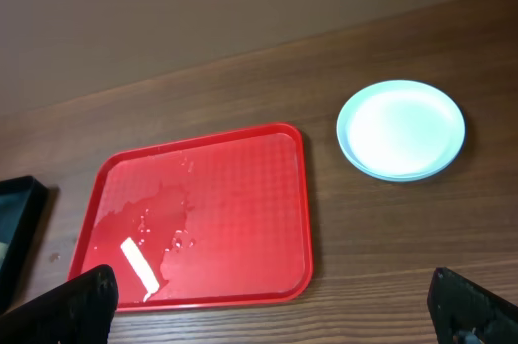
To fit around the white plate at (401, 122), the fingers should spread 18 centimeters.
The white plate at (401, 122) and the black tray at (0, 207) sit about 81 centimeters from each other.
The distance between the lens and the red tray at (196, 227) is 53 centimeters.
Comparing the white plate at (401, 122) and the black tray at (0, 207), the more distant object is the black tray.
